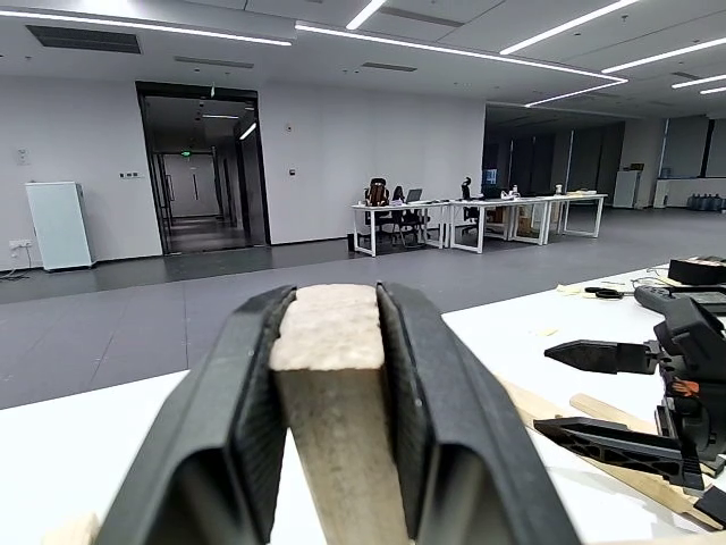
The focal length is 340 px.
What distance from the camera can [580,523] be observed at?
0.819 feet

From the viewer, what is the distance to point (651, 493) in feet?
0.88

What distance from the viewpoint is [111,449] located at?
0.33m

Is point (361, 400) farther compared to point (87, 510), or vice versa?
point (87, 510)

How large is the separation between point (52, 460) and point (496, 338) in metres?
0.57

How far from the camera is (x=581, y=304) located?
2.355ft

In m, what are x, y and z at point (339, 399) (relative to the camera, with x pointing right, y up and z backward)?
(-0.004, -0.023, -0.070)

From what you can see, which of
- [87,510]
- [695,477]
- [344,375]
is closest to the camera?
[344,375]

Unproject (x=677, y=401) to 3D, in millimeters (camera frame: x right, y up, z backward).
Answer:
(196, -71, -211)

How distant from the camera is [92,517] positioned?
256mm

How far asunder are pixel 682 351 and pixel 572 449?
0.307 feet

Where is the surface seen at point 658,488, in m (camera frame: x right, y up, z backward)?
(0.233, -0.158, -0.266)

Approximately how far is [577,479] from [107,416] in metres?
0.47

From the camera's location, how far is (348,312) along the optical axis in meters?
0.08

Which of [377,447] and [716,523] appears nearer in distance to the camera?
[377,447]

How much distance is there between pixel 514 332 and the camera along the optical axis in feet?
1.93

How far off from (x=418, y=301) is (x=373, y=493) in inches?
1.82

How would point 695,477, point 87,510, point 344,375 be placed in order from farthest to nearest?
point 87,510 → point 695,477 → point 344,375

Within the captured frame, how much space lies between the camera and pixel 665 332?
0.700ft

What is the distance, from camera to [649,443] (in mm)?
211

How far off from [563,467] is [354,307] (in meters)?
0.32

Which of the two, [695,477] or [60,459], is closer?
[695,477]
